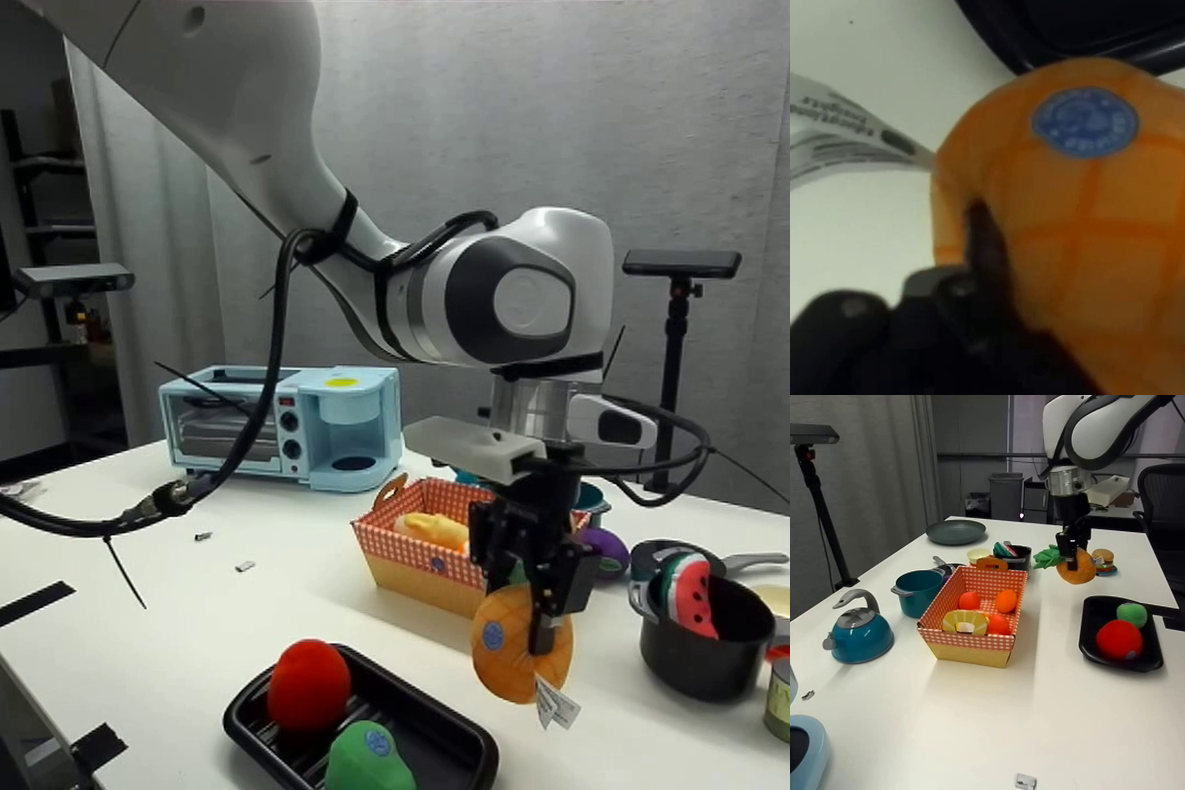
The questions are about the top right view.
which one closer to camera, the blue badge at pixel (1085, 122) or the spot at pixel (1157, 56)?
The blue badge at pixel (1085, 122), it seems.
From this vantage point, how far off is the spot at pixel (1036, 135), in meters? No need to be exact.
Maybe 0.15 m.
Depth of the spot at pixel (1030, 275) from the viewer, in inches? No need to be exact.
It's 6 in away.
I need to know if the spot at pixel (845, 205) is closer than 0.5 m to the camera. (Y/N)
Y
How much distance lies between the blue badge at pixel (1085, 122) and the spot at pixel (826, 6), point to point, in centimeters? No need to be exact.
Close to 16 cm.
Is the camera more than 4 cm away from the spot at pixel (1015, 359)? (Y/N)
Y
